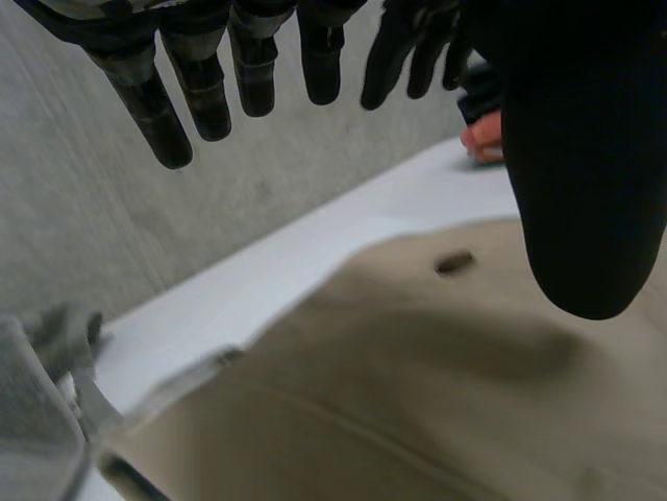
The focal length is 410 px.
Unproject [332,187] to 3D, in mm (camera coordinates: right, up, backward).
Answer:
(-3, 122, -752)

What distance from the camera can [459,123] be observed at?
0.921 m

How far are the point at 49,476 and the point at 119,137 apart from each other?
432mm

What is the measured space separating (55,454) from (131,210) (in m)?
0.364

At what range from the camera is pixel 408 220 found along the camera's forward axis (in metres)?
0.491

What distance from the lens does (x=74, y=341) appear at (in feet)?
1.427

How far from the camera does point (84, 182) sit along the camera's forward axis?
53.6cm

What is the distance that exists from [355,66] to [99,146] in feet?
1.502

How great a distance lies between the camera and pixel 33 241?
51.2 cm

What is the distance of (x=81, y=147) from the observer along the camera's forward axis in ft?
1.739

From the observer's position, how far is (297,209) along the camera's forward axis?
0.717m

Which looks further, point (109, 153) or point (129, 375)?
point (109, 153)

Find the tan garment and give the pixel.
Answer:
[365,407]

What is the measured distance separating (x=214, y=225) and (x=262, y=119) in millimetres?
189

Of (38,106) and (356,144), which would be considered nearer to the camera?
(38,106)

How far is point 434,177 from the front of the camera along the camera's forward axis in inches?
24.76

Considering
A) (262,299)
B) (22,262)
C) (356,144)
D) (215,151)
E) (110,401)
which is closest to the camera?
(110,401)

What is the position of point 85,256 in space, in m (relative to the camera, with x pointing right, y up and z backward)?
(-0.334, -0.003, -0.546)
